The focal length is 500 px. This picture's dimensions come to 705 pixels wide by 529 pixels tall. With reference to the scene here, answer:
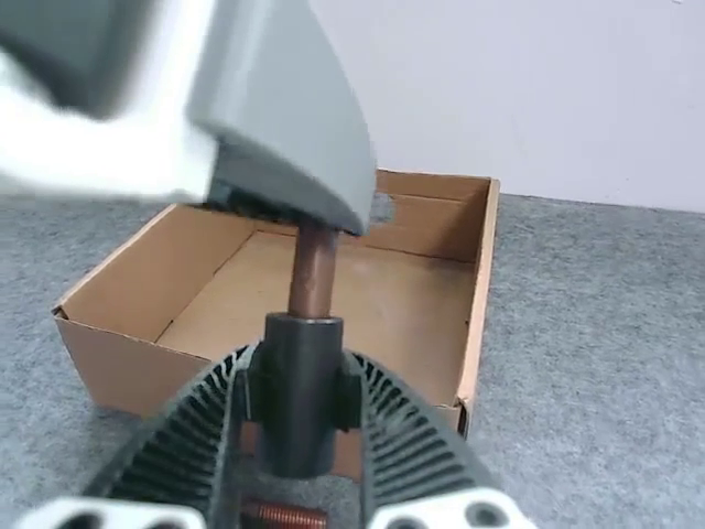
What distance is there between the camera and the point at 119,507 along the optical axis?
72 millimetres

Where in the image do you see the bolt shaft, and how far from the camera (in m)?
(314, 270), 0.117 m

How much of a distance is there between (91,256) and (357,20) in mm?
275

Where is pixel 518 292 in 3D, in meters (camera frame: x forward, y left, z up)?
(0.331, -0.105, -0.018)

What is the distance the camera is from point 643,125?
0.39m

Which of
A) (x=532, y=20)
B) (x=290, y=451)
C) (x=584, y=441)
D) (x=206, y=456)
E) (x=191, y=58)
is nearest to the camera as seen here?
(x=191, y=58)

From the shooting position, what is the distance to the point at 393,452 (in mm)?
89

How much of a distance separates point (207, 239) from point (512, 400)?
20.6cm

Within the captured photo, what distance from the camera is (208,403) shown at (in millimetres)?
100

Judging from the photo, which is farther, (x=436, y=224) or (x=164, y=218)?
(x=436, y=224)

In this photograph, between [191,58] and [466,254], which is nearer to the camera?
[191,58]

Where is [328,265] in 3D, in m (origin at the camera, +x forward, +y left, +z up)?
(0.119, 0.008, 0.000)

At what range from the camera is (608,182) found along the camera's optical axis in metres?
0.42

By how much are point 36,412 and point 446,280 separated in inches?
9.67

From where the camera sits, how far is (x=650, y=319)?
31.0 centimetres

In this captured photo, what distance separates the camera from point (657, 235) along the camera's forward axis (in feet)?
1.28

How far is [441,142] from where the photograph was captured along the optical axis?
0.44 metres
